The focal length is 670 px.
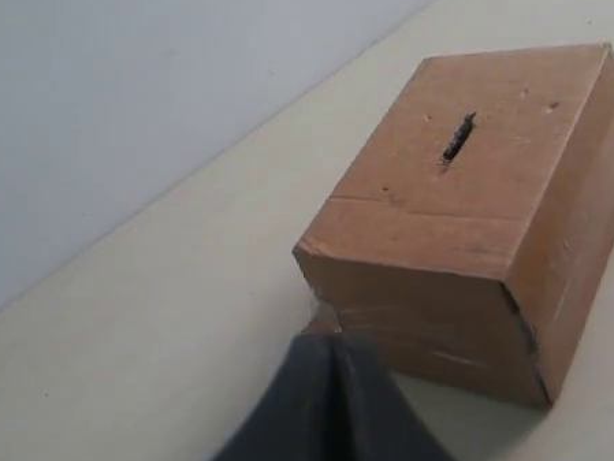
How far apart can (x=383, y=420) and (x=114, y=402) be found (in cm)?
48.3

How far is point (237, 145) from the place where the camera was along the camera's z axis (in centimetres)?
74.5

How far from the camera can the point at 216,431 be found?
18.12 inches

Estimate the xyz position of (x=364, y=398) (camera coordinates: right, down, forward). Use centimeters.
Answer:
(0.8, 2.3, 9.3)

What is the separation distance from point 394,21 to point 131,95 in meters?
0.312

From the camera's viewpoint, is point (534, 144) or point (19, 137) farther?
point (19, 137)

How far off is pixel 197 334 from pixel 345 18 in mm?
399

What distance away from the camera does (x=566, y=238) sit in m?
0.353

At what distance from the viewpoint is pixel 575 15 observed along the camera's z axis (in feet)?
2.051

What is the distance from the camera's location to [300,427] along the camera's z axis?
86 mm

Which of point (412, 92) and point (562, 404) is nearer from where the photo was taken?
point (562, 404)

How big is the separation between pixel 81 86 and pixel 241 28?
0.170 metres

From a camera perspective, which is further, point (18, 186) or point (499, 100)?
point (18, 186)

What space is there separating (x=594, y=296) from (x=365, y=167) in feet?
0.508

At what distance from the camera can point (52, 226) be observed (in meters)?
0.698

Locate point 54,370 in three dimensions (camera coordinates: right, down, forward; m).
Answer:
(-0.218, 0.120, 0.600)

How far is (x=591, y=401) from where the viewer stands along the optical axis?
1.159ft

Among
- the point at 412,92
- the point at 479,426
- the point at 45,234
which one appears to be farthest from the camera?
the point at 45,234

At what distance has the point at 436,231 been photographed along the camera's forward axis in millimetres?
343

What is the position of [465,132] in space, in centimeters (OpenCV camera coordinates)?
(9.4, -5.8, 39.5)

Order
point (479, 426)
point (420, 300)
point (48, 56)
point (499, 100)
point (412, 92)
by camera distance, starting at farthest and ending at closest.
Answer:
point (48, 56)
point (412, 92)
point (499, 100)
point (479, 426)
point (420, 300)

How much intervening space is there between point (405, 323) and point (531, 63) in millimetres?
182

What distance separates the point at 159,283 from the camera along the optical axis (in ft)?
2.034
